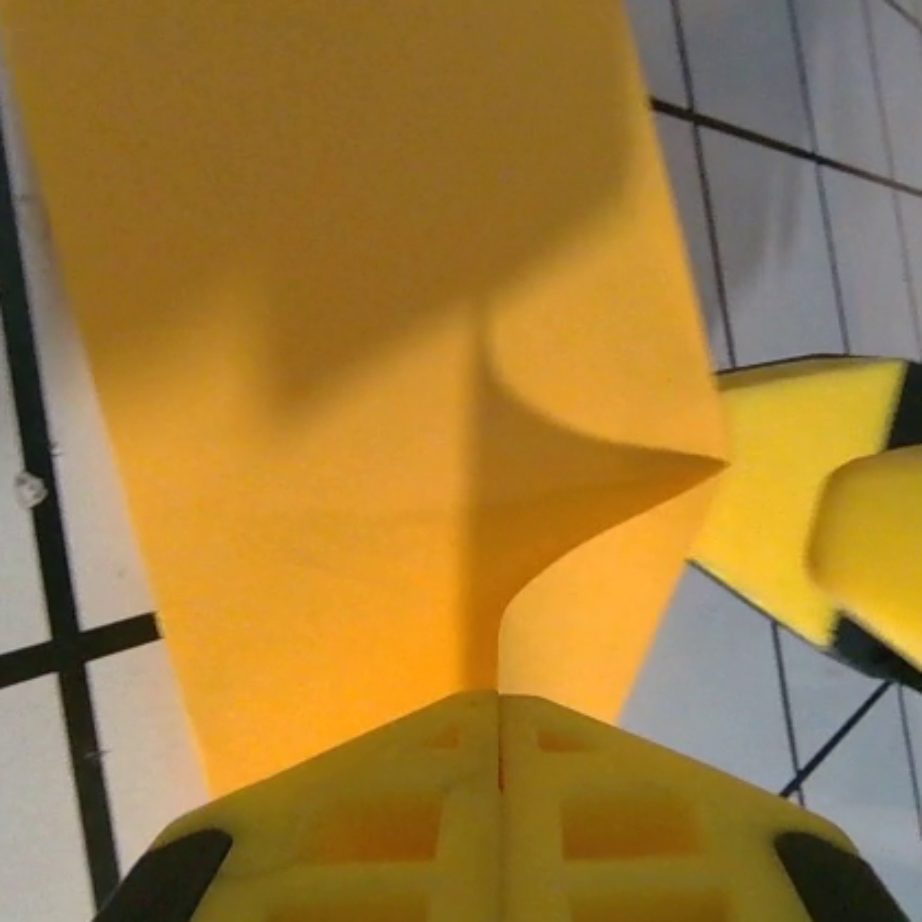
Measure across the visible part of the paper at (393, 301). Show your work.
Actual span ≈ 9.6 cm
Opposite edges: (95, 375), (677, 232)
Span in the image = √((677 - 95)² + (375 - 232)²) = 599 px
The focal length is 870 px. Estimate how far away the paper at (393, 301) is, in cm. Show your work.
Depth = focal length · actual span / span in the image = 870 · 9.6 / 599 = 13.9 cm
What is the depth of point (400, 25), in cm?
13.7
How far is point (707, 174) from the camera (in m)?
0.260
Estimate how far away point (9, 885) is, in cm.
10.1
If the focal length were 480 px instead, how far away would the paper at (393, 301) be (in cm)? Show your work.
Depth = focal length · actual span / span in the image = 480 · 9.6 / 599 = 7.7 cm
